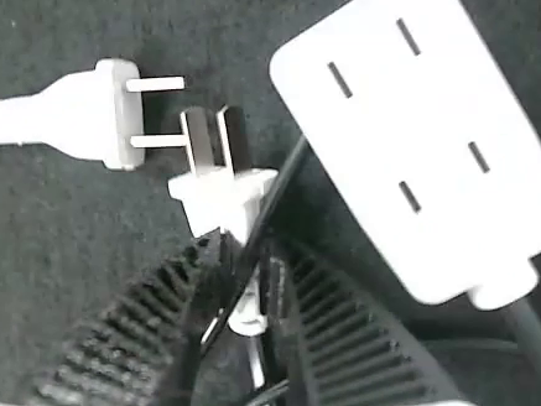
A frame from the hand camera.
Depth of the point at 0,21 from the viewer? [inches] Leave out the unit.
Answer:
5.4
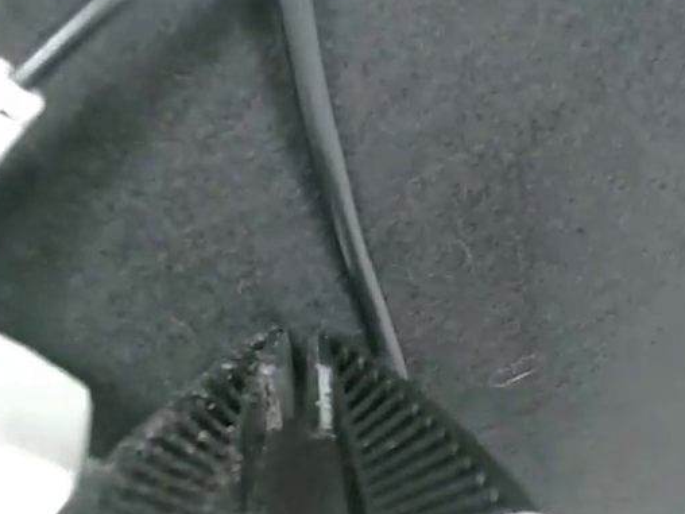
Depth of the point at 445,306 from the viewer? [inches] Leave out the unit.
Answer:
4.6
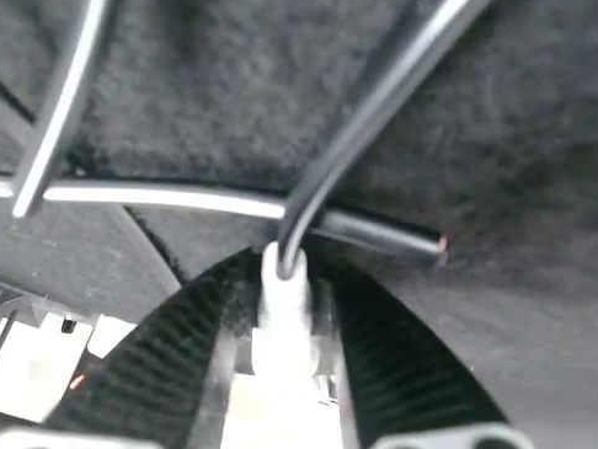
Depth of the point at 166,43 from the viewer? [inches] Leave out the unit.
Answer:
2.9
